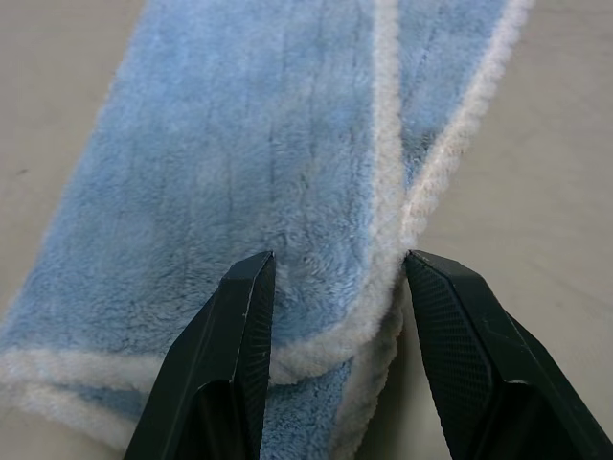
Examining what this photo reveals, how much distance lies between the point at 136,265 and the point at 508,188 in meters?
0.110

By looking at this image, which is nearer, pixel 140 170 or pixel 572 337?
pixel 572 337

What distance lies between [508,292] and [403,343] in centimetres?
2.9

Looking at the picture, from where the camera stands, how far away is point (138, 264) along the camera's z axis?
11.3 centimetres

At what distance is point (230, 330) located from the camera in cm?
6.8

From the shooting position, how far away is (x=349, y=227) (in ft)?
0.321

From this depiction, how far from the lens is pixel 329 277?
9.3cm

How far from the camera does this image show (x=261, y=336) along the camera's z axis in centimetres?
7.7

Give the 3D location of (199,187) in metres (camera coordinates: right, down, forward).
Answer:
(-0.035, -0.014, 0.122)

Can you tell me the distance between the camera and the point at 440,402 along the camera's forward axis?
3.11 inches

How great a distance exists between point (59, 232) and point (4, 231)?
0.016m

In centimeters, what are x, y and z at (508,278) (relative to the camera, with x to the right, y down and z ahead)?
(5.1, 1.2, 9.5)

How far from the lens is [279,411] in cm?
8.8

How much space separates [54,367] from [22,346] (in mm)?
12

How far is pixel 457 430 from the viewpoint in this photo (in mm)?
70

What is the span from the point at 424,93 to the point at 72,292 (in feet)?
0.398

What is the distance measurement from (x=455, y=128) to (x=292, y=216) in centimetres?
5.3

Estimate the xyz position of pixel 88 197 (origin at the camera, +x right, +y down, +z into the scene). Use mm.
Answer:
(-77, -12, 133)

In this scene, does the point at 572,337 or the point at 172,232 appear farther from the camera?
the point at 172,232

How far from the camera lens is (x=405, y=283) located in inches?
3.88
